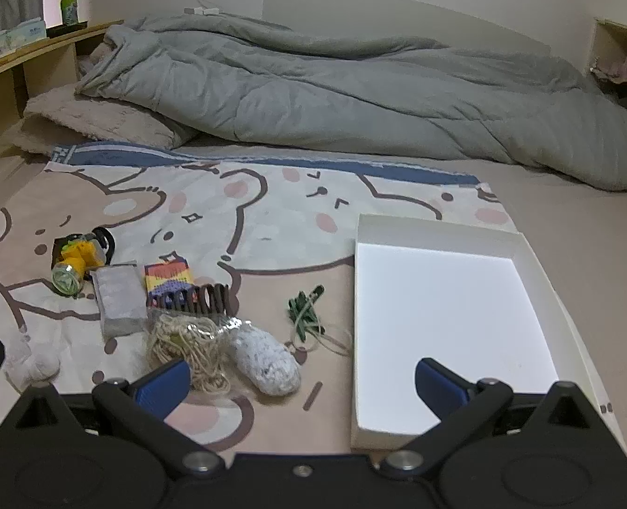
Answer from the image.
Guess how far the point at [235, 441] is from the lens. No need to be exact.
About 280 mm
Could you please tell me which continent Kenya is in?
Africa
Estimate the camera's range to the empty white box lid at [526, 255]. No need to be exact.
About 464 mm
Estimate the camera's range to the crumpled grey duvet at [345, 90]. No need to be exact.
About 787 mm
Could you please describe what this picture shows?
A black gripper with blue pads is in front of a bed where a bundle of cream string, a green tied cord, a yellow and black object and other small items lie beside an empty white box, with a rumpled grey duvet behind them.
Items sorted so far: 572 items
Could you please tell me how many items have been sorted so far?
572 items
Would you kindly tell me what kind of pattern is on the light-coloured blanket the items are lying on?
Cartoon animal faces
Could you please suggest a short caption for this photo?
A robot gripper faces small odds and ends and an open white box on a bed.
